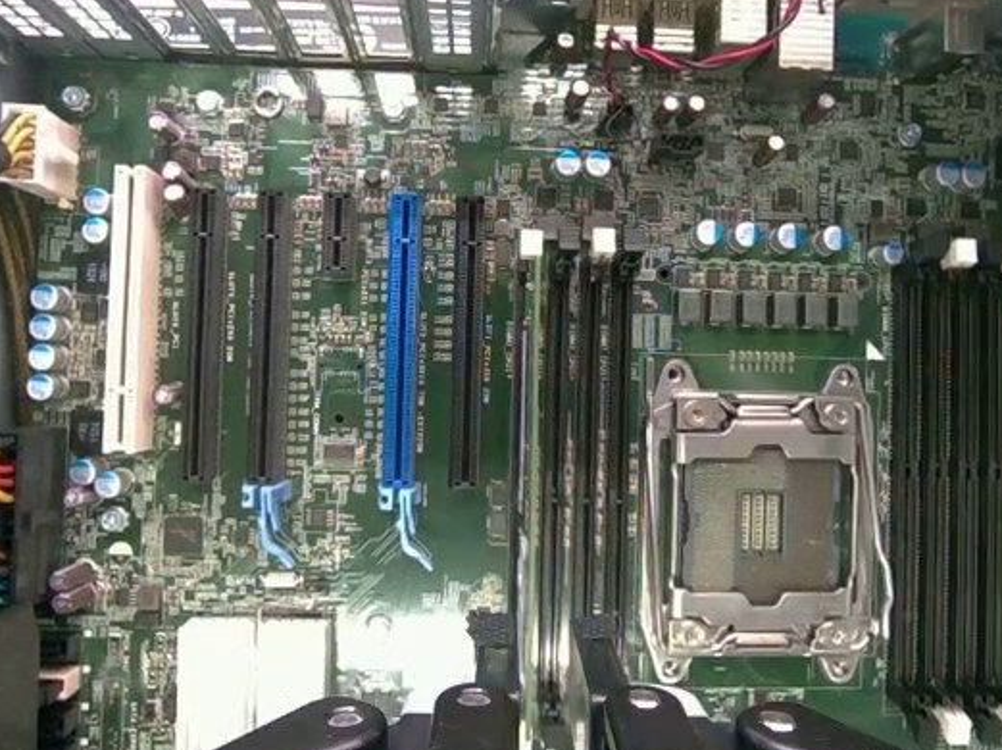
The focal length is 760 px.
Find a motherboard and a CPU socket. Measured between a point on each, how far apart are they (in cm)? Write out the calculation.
Motherboard: pixel (543, 349), depth ≈ 24.2 cm
CPU socket: pixel (762, 541), depth ≈ 24.2 cm
Difference in the image plane ≈ 9.4 cm
Depth difference = 24.2 - 24.2 = 0.0 cm
Total distance = √(difference in the image plane² + depth difference²) = √(9.4² + 0.0²) = 9.4 cm
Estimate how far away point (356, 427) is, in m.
0.240
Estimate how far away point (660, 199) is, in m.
0.247
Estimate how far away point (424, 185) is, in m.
0.243
